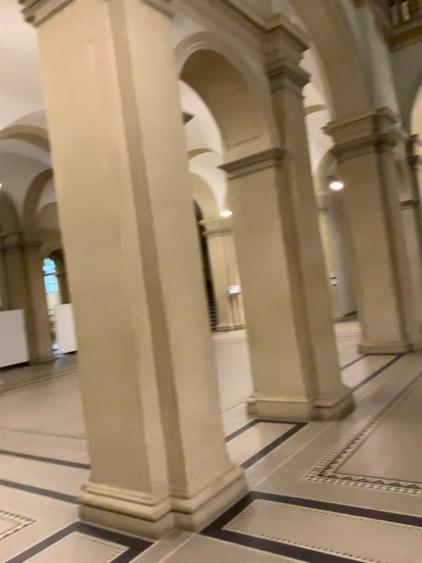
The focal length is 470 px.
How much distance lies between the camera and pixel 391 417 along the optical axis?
194 inches

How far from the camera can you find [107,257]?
3447 mm

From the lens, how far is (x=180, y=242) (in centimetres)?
357

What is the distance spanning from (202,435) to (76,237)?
1788 mm

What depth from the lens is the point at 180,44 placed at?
12.6ft

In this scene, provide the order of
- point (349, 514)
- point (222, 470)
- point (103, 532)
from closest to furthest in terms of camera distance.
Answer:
1. point (349, 514)
2. point (103, 532)
3. point (222, 470)

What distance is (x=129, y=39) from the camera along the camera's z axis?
3479mm

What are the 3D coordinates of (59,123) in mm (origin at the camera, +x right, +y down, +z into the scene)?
(-1201, -1234, 3689)

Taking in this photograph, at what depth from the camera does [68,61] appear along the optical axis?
3.58 meters

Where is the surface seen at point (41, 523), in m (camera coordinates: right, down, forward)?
(-1.31, 1.88, 3.61)

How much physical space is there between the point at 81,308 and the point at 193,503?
1.64 meters

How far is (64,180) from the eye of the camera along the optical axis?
12.2 ft

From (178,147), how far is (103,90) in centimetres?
69

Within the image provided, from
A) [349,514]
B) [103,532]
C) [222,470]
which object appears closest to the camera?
[349,514]

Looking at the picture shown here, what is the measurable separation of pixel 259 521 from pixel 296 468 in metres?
0.89

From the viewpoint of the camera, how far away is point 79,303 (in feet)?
11.8

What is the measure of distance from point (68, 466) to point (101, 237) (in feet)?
8.65

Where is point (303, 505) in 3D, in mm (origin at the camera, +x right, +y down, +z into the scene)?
(651, 1608, 3334)

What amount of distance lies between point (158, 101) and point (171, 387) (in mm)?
2186

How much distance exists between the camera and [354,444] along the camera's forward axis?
4.38m

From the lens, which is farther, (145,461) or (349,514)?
(145,461)

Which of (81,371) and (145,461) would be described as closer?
(145,461)
